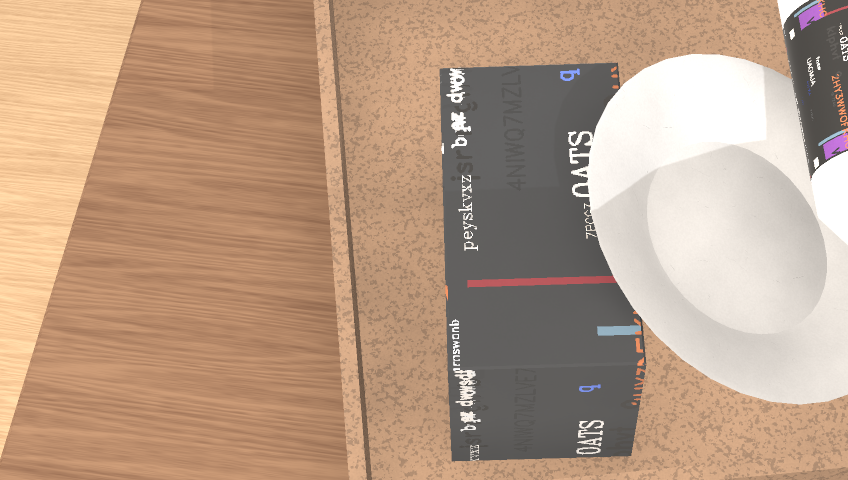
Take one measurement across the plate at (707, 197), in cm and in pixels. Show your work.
Physical span ~ 13.6 cm
Edge pixels: (661, 61), (776, 401)
Apparent span = sqrt((776 - 661)**2 + (401 - 61)**2) = 359 px
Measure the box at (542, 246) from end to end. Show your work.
Physical span ~ 15.0 cm
Edge pixels: (536, 65), (549, 458)
Apparent span = sqrt((549 - 536)**2 + (458 - 65)**2) = 393 px
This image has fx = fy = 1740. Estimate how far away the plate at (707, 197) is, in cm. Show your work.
Distance from the camera = focal length * physical span / apparent span = 1740 * 13.6 / 359 = 65.9 cm
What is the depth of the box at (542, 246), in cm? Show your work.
Distance from the camera = focal length * physical span / apparent span = 1740 * 15.0 / 393 = 66.4 cm
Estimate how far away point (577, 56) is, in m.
0.765
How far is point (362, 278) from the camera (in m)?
0.709
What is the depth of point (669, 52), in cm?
76.4
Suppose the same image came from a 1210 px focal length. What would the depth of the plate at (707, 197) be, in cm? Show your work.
Distance from the camera = focal length * physical span / apparent span = 1210 * 13.6 / 359 = 45.8 cm
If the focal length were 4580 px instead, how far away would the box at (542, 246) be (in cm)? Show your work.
Distance from the camera = focal length * physical span / apparent span = 4580 * 15.0 / 393 = 174.8 cm
